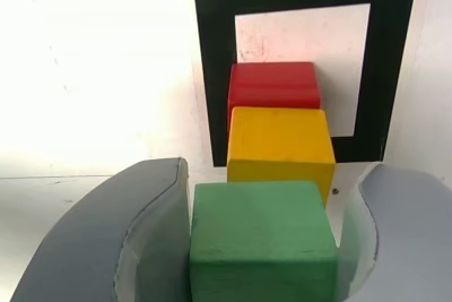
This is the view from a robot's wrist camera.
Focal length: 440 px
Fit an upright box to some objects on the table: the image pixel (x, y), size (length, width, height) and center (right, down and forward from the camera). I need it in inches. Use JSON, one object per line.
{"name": "red block", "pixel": [266, 84], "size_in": [1.5, 0.2, 1.5], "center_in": [0.8, -1.3, 8.5]}

